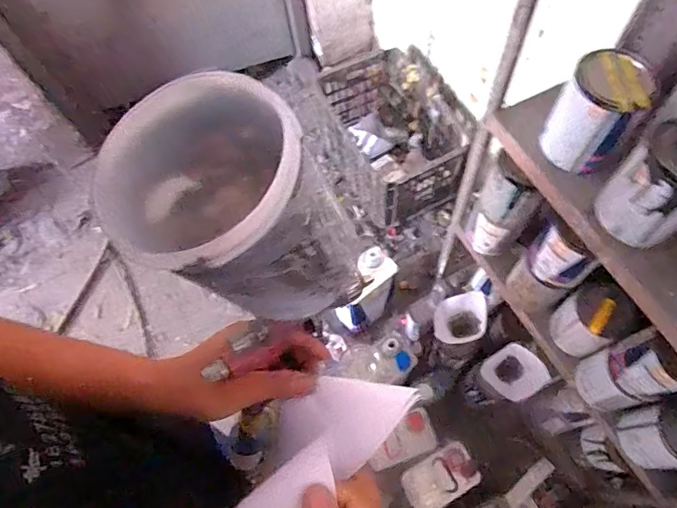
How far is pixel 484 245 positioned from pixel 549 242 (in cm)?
21.8

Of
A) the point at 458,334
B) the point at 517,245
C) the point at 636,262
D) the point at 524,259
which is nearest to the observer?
the point at 636,262

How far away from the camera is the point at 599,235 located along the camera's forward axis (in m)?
0.578

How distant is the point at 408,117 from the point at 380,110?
12.5 centimetres

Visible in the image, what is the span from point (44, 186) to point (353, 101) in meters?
1.090

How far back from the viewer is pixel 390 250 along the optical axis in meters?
1.527

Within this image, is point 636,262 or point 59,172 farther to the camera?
point 59,172

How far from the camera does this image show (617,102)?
514mm

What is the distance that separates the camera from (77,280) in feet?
4.983

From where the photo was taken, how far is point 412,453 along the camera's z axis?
1083mm

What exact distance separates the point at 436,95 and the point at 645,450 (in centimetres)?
114.0

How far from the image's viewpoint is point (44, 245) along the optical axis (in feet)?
5.284

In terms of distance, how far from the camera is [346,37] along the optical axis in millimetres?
1825

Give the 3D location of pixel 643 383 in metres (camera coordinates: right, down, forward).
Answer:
(0.475, 0.200, 0.618)

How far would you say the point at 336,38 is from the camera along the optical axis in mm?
1813

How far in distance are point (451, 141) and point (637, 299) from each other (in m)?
1.015

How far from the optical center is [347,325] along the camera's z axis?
4.421 ft

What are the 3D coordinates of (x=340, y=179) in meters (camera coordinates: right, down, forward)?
(0.015, -0.266, 1.612)

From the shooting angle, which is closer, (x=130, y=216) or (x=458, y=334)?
(x=458, y=334)

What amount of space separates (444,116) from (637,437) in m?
1.097

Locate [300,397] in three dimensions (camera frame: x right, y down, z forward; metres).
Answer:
(-0.029, 0.119, 0.368)

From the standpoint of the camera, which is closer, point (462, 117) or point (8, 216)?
point (462, 117)

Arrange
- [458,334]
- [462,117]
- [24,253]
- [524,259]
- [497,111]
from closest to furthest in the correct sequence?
[497,111]
[524,259]
[458,334]
[462,117]
[24,253]
